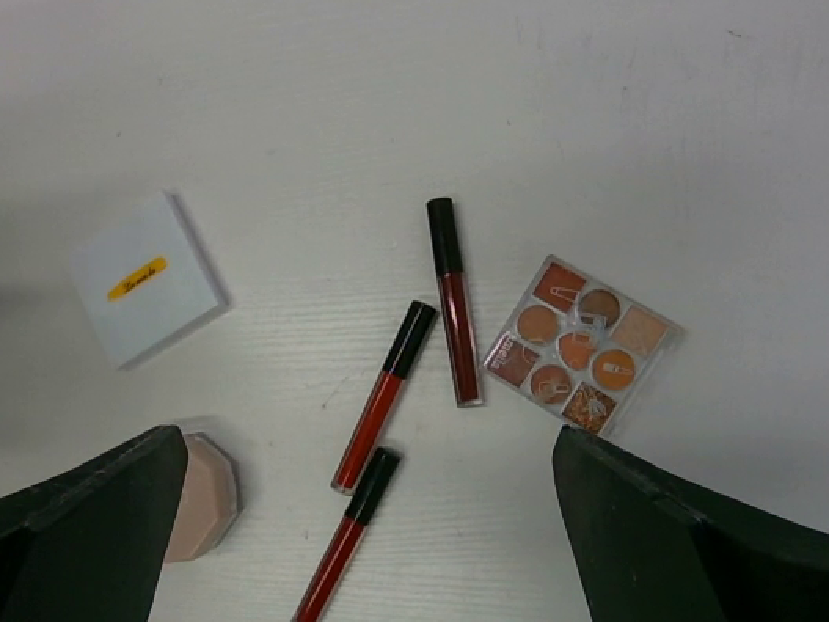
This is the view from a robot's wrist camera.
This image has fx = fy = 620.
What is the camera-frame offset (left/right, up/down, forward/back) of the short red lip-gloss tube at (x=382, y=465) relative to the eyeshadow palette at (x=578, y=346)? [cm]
9.2 cm left, then 5.9 cm down, then 1.6 cm forward

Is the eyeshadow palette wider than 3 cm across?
yes

